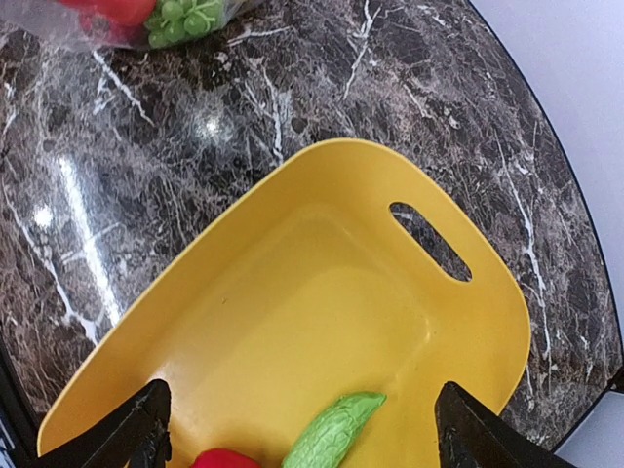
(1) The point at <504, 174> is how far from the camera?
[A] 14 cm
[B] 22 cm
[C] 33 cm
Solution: C
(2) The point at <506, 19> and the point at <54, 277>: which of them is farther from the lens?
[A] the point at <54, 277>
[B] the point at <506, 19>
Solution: B
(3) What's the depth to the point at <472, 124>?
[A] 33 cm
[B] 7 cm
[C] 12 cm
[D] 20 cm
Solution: A
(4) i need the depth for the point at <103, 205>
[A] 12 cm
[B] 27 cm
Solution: B
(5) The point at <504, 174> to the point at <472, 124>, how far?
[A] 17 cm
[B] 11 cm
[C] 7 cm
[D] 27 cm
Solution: C
